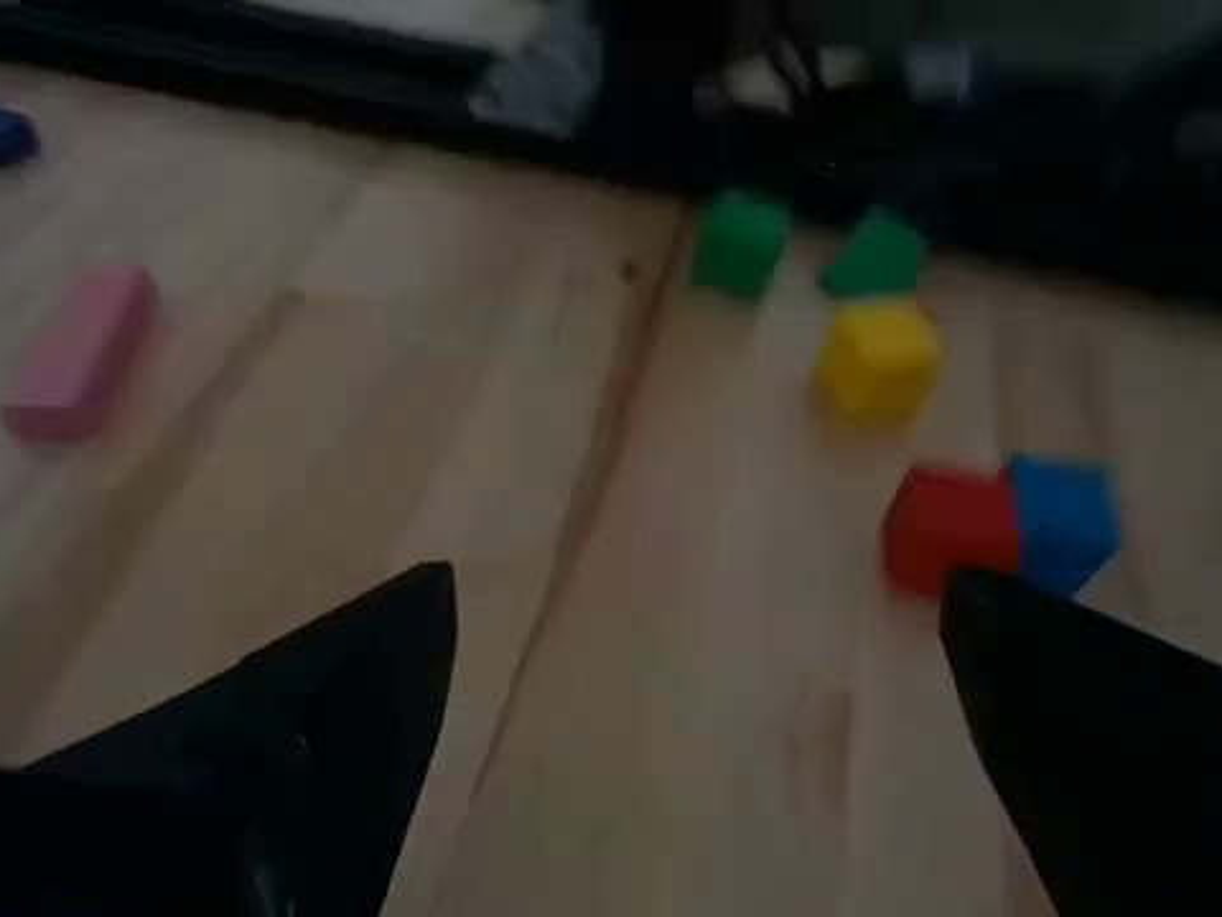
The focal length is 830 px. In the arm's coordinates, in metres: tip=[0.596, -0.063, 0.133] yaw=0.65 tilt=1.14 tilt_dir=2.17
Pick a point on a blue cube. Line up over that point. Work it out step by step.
Blue cube: pixel (1065, 492)
Spot straight below the gripper: (627, 905)
Gap right in the image ≈ 0.128 m
Gap up in the image ≈ 0.106 m
Image right, in the arm's axes = (cos(yaw), sin(yaw)) = (cos(0.65), sin(0.65)) = (0.796, 0.605)
Image up, in the arm's axes = (-sin(yaw), cos(yaw)) = (-0.605, 0.796)
Move = gap right · image right + gap up · image up = 0.128 · (0.796, 0.605) + 0.106 · (-0.605, 0.796) = (0.038, 0.162) m
Goal = tip + move = (0.596, -0.063) + (0.038, 0.162) = (0.634, 0.099) m
Length of the move = √(0.038² + 0.162²) = 0.166 m
Already lined up (within 0.02 m)? 0.166 ≥ 0.02, so no
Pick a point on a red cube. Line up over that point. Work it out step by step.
Red cube: pixel (950, 531)
Spot straight below the gripper: (627, 905)
Gap right in the image ≈ 0.093 m
Gap up in the image ≈ 0.096 m
Image right, in the arm's axes = (cos(yaw), sin(yaw)) = (cos(0.65), sin(0.65)) = (0.796, 0.605)
Image up, in the arm's axes = (-sin(yaw), cos(yaw)) = (-0.605, 0.796)
Move = gap right · image right + gap up · image up = 0.093 · (0.796, 0.605) + 0.096 · (-0.605, 0.796) = (0.016, 0.133) m
Goal = tip + move = (0.596, -0.063) + (0.016, 0.133) = (0.612, 0.070) m
Length of the move = √(0.016² + 0.133²) = 0.134 m
Already lined up (within 0.02 m)? 0.134 ≥ 0.02, so no
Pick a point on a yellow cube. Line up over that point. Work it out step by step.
Yellow cube: pixel (882, 347)
Spot straight below the gripper: (627, 905)
Gap right in the image ≈ 0.084 m
Gap up in the image ≈ 0.170 m
Image right, in the arm's axes = (cos(yaw), sin(yaw)) = (cos(0.65), sin(0.65)) = (0.796, 0.605)
Image up, in the arm's axes = (-sin(yaw), cos(yaw)) = (-0.605, 0.796)
Move = gap right · image right + gap up · image up = 0.084 · (0.796, 0.605) + 0.170 · (-0.605, 0.796) = (-0.036, 0.186) m
Goal = tip + move = (0.596, -0.063) + (-0.036, 0.186) = (0.560, 0.123) m
Length of the move = √((-0.036)² + 0.186²) = 0.189 m
Already lined up (within 0.02 m)? 0.189 ≥ 0.02, so no
